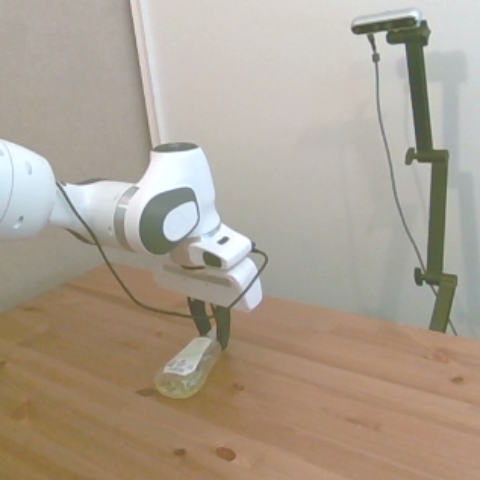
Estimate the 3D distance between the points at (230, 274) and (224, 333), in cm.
14.9
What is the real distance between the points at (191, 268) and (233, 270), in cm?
7.6
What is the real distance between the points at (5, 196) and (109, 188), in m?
0.255
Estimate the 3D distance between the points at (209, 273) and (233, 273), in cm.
5.9
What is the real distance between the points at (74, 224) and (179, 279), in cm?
20.9
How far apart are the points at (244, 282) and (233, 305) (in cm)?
5.2
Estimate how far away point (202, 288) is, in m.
0.917
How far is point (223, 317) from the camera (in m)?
0.933
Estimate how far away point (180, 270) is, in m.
0.938
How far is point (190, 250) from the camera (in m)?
0.863
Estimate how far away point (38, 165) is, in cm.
61.7
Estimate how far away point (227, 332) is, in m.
0.957
